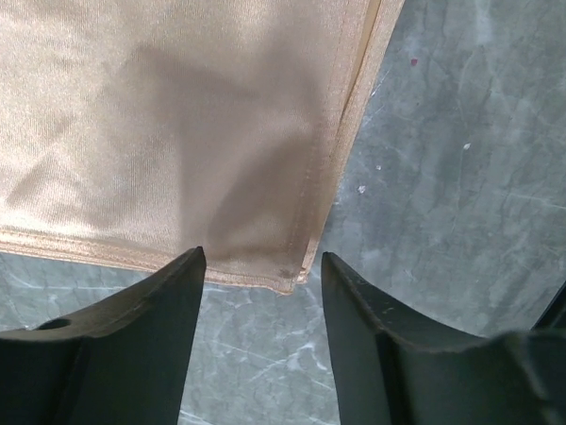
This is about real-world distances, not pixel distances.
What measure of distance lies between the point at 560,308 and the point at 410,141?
0.133 m

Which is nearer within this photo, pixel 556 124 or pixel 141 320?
pixel 141 320

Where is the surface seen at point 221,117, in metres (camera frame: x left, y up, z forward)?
(0.023, 0.035, 0.138)

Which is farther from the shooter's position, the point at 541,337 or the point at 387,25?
the point at 387,25

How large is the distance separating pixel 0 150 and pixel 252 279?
0.115m

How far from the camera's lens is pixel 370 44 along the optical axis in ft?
0.418

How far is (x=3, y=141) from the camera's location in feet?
0.451

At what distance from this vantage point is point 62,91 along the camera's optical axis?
13.0 cm

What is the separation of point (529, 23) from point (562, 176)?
67 mm

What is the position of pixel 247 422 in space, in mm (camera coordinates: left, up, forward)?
(22, -132, 230)

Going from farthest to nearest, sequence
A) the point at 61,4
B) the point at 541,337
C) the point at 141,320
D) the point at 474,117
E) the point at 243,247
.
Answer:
the point at 243,247, the point at 474,117, the point at 61,4, the point at 141,320, the point at 541,337

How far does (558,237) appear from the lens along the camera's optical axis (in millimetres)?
172

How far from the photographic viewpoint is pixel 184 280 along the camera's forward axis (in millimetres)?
116

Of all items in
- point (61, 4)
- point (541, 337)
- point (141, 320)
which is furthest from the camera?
point (61, 4)

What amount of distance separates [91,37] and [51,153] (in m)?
0.047

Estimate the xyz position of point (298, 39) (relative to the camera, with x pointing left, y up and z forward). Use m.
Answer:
(-0.005, 0.059, 0.126)

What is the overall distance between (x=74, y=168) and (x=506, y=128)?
17.1 cm

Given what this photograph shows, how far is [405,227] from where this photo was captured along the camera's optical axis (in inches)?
6.50

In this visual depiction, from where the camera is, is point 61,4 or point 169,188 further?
point 169,188

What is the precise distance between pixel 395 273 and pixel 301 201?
61mm

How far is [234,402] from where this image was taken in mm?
219

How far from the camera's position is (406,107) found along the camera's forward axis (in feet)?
0.457

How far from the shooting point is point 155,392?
3.53 inches
